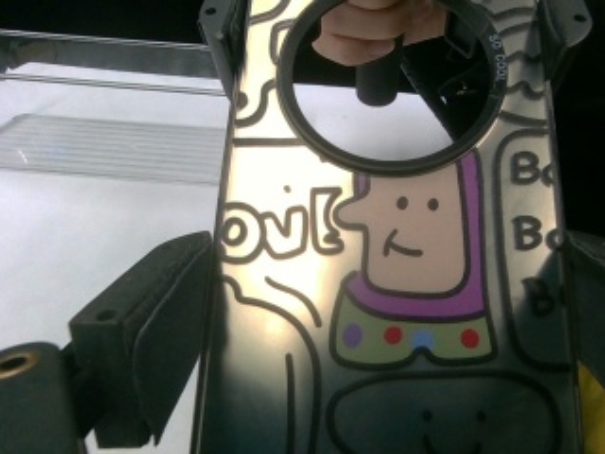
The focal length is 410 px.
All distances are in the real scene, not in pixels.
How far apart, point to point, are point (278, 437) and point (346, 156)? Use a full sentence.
Point (278, 437) and point (346, 156) sit about 6 centimeters from each other.
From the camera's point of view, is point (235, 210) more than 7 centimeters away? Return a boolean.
True
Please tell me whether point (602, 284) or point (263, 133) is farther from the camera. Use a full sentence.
Depth comparison of point (602, 284) and point (263, 133): the farther is point (263, 133).
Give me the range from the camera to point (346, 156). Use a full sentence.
Point (346, 156) lies at roughly 10 centimeters from the camera.
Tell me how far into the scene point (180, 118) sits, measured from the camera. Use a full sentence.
The distance between the camera and point (180, 118) comes out to 28 centimeters.
